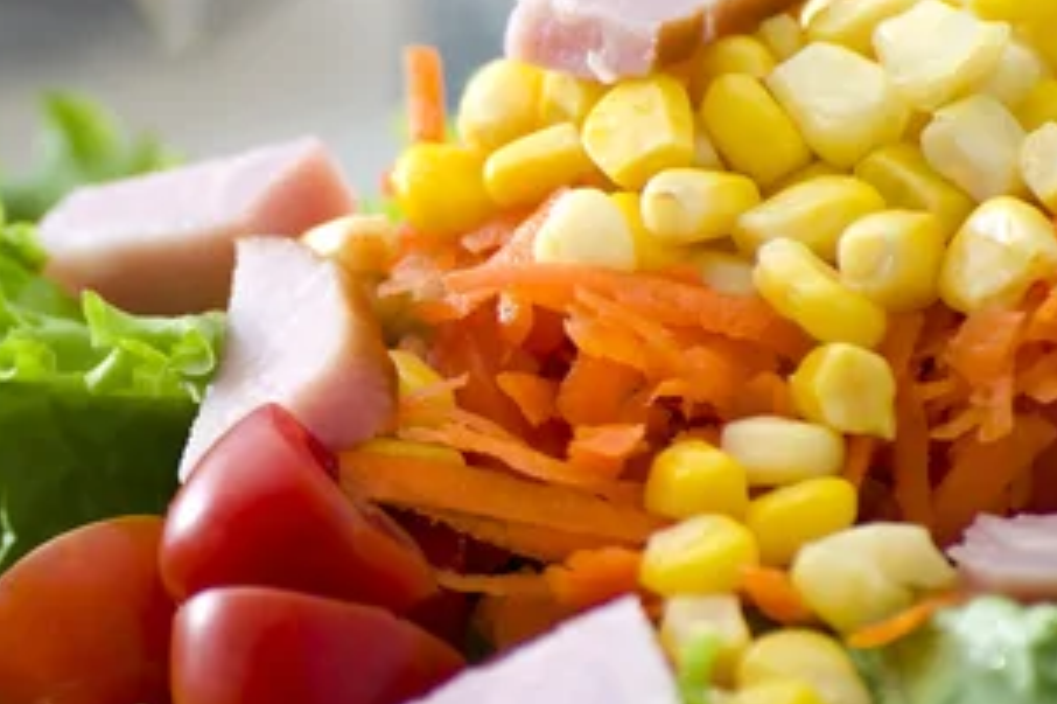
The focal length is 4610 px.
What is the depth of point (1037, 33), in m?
0.357
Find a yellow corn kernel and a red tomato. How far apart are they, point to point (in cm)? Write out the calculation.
Yellow corn kernel: at (869, 572), depth ≈ 32.0 cm
Red tomato: at (299, 667), depth ≈ 32.1 cm
Difference in the image plane ≈ 4.0 cm
Depth difference = 32.1 - 32.0 = 0.1 cm
Distance = sqrt(difference in the image plane^2 + depth difference^2) = sqrt(4.0^2 + 0.1^2) = 4.0 cm
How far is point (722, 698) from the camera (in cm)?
31.1
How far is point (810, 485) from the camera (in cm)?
33.0
